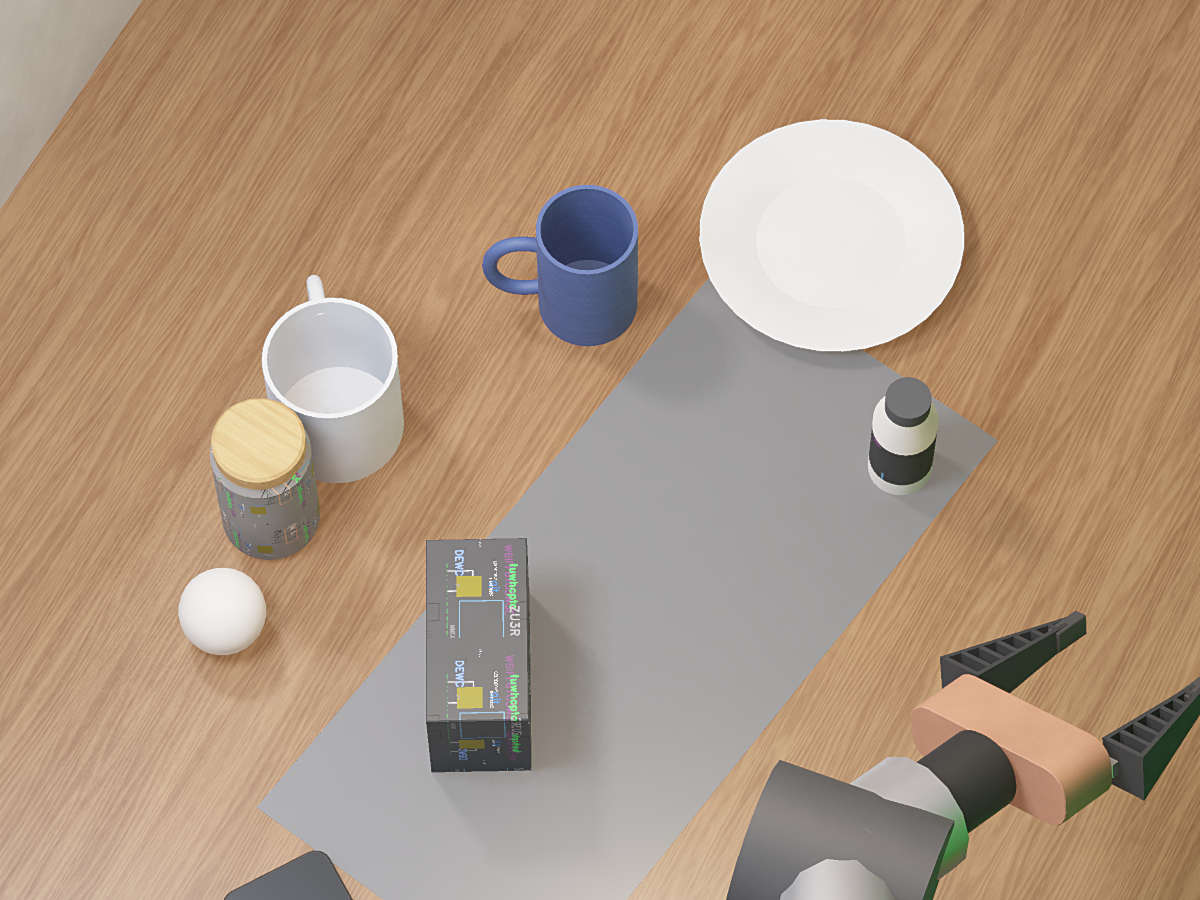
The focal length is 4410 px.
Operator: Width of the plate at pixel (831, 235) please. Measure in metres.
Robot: 0.18 metres
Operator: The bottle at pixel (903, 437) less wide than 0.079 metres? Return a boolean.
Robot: true
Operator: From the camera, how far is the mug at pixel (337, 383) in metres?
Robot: 2.96 metres
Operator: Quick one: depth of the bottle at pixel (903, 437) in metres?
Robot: 2.86 metres
